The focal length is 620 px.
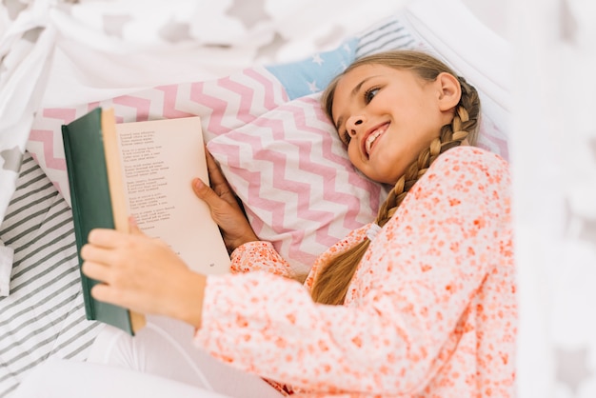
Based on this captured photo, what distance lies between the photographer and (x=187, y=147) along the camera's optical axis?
1.20 meters

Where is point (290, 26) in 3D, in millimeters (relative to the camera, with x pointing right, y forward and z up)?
(-8, 688, 192)

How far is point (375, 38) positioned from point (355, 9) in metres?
0.73

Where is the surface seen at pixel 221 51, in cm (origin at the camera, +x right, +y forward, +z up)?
(-9, 73, 17)

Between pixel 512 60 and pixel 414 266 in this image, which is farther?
pixel 414 266

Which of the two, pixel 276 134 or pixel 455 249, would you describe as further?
pixel 276 134

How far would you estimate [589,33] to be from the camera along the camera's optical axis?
1.76 ft

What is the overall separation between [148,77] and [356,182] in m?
0.44

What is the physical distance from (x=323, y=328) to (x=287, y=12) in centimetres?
35

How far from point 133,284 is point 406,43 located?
89 cm

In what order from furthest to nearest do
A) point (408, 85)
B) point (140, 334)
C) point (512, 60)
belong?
point (408, 85)
point (140, 334)
point (512, 60)

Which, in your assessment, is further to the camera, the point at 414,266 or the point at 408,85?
the point at 408,85

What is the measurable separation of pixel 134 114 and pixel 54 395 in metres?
0.55

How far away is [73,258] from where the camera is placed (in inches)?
44.4

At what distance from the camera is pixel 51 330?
1044mm

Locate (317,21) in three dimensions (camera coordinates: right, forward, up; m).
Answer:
(0.02, 0.69, 0.20)

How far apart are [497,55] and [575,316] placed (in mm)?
742

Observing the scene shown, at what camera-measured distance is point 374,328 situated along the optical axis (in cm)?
72

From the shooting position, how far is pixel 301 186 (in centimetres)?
122

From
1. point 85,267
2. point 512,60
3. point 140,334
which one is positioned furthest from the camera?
point 140,334

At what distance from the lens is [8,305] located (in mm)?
1033

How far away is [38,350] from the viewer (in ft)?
3.31

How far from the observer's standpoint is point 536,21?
0.56 m
